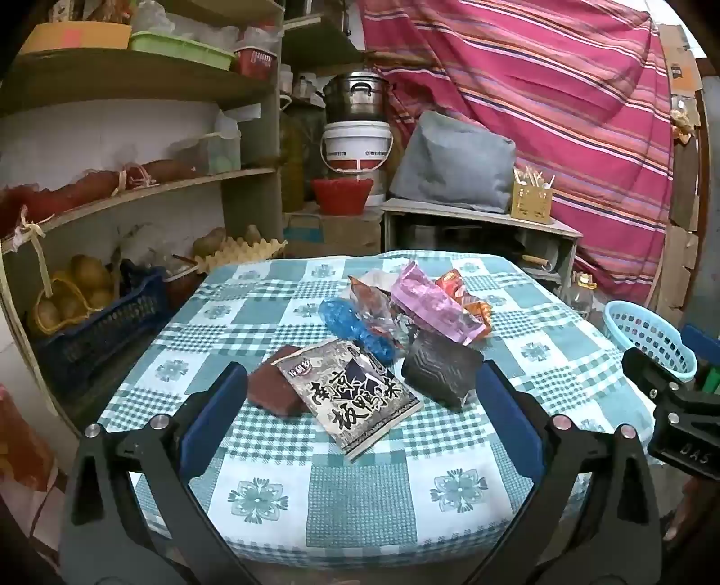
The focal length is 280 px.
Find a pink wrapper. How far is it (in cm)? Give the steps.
Location: (432, 306)
Opposite edges: (421, 327), (449, 295)
Span in pixels = √((449 - 421)² + (327 - 295)²) = 43 px
Real span ≈ 4.6 cm
Distance = focal length · real span / span in pixels = 280 · 4.6 / 43 = 30.0 cm
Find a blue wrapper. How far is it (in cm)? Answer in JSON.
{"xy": [351, 329], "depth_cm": 32.9}
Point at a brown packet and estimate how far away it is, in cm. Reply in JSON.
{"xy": [270, 392], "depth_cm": 23.7}
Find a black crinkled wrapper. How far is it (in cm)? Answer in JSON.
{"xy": [441, 374], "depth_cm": 24.5}
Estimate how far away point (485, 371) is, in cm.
10.0
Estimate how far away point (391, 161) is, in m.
1.139
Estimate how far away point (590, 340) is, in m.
0.312
